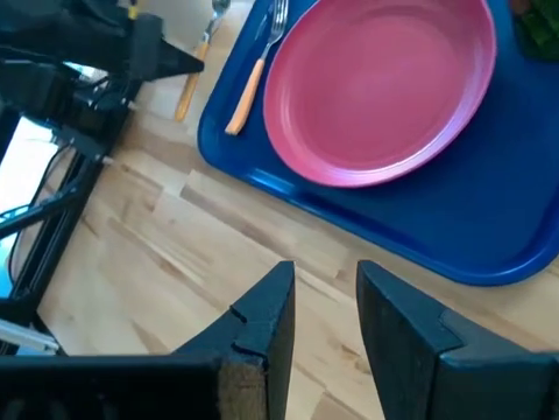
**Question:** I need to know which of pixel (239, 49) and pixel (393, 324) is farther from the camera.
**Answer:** pixel (239, 49)

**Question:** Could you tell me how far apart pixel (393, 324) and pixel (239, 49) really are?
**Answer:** about 53.2 centimetres

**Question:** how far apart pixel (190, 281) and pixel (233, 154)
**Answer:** about 18.2 centimetres

